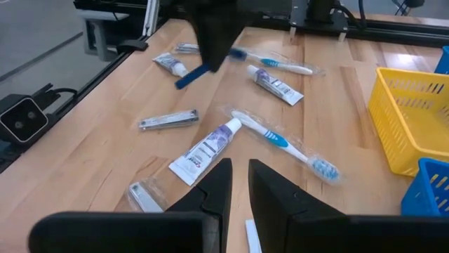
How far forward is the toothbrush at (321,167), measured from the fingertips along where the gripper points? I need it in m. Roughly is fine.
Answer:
0.12
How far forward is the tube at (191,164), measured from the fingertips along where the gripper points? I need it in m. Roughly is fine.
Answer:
0.13
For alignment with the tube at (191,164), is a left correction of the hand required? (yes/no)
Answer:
Yes
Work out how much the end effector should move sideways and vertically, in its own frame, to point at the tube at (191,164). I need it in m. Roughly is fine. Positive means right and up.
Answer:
[-0.05, -0.07]
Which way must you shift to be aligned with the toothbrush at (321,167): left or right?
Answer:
right
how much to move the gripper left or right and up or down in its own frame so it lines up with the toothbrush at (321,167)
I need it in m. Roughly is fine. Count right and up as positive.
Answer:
[0.10, -0.07]
